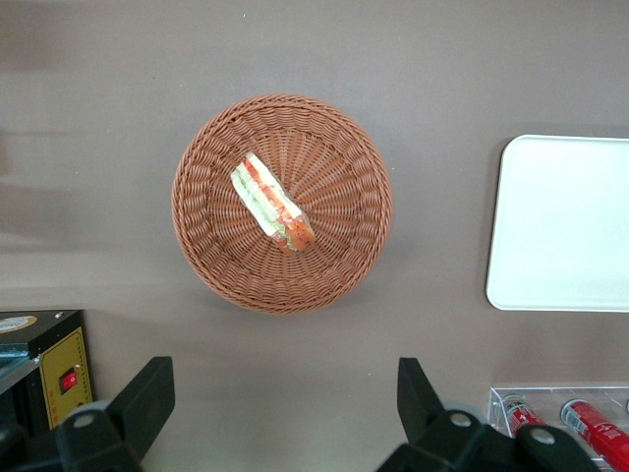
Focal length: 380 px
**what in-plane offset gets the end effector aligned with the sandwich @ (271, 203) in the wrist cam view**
left: 4.0 cm / up: 4.9 cm

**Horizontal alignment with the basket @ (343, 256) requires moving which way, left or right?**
right

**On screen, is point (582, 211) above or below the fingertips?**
above

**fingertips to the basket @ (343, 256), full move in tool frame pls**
right: 5.3 cm / down: 3.5 cm / forward: 39.5 cm

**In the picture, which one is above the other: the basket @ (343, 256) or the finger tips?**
the basket @ (343, 256)

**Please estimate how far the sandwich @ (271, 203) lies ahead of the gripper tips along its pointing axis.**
approx. 29.9 cm

